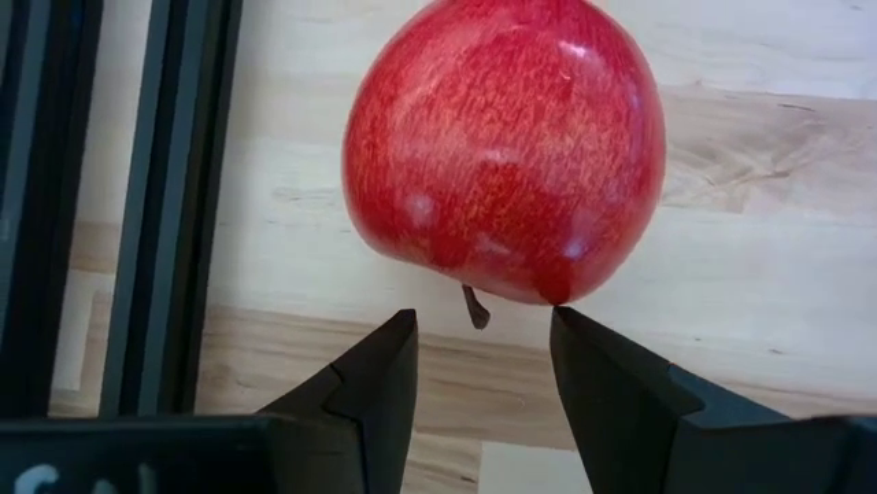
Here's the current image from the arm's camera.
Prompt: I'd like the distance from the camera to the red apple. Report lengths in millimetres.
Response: 84

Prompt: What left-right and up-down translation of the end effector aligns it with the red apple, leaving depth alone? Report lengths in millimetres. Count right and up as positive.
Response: [+1, +46]

